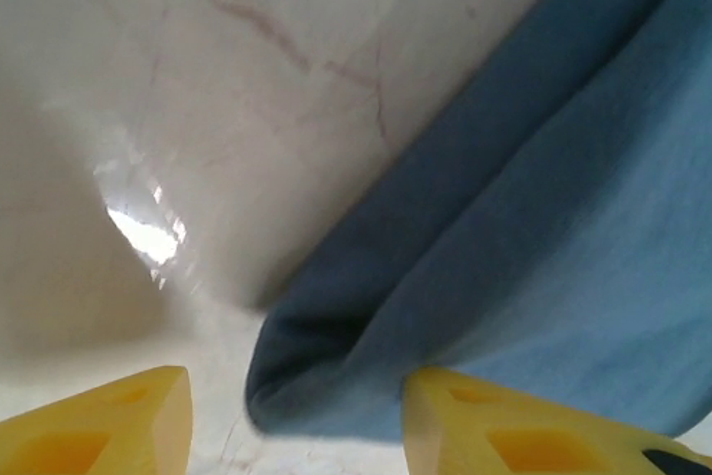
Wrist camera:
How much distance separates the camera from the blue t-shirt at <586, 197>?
9.2 centimetres
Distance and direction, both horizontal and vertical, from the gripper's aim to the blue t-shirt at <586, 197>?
right: 4.8 centimetres, then up: 3.0 centimetres
